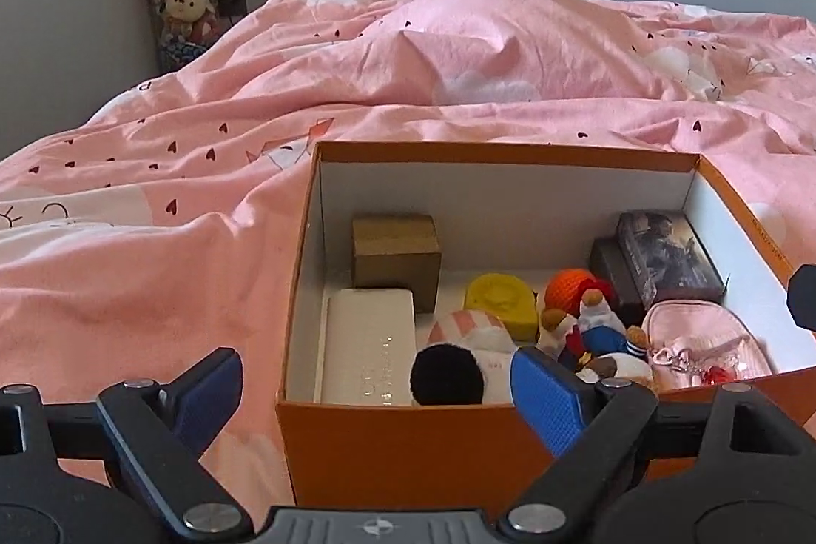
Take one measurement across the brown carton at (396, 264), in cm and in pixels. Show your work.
Actual size ≈ 6.0 cm
Opposite edges: (351, 264), (441, 264)
Size in the image = 441 - 351 = 90 px
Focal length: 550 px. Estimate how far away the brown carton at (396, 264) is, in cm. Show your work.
Depth = focal length × actual size / size in the image = 550 × 6.0 / 90 = 36.7 cm
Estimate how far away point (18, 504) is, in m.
0.054
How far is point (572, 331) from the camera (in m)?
0.323
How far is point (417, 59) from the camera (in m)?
0.692
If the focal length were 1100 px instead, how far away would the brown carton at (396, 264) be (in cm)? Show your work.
Depth = focal length × actual size / size in the image = 1100 × 6.0 / 90 = 73.3 cm
